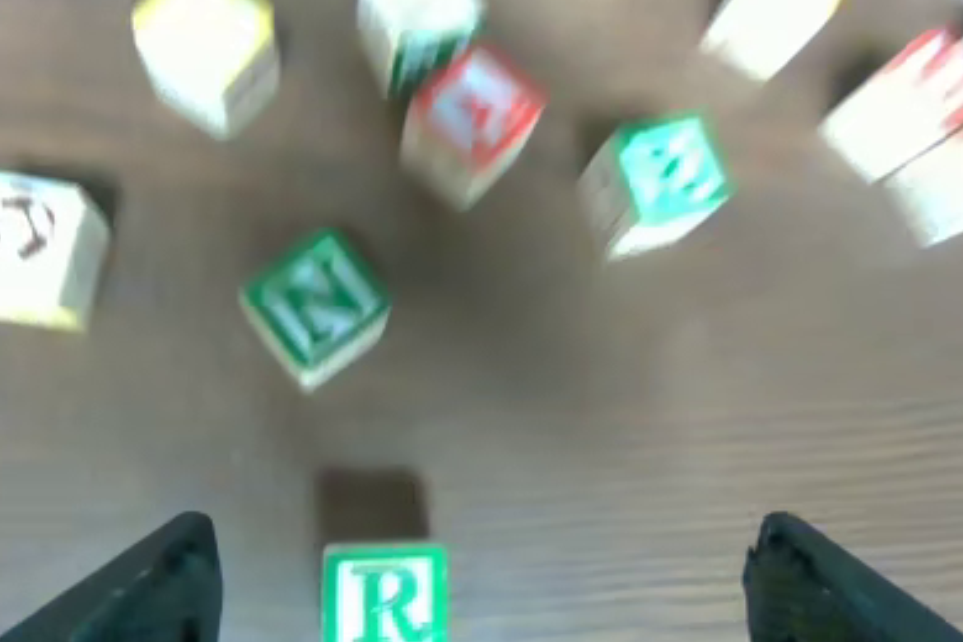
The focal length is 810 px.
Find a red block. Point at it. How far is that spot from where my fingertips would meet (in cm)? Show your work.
Where the fingertips would meet: at (468, 561), depth: about 9.5 cm
Red block: at (472, 117), depth: about 23.5 cm
Ahead = object depth - fingertip depth = 23.5 - 9.5 = 14.0 cm
Right of the fingertips: about 0.0 cm
Down from the fingertips: about -8.0 cm
Total distance = sqrt(ahead^2 + right^2 + down^2) = sqrt(14.0^2 + 0.0^2 + (-8.0)^2) = 16.1 cm
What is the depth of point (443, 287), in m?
0.252
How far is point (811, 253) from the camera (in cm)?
27.9
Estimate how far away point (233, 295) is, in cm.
24.0
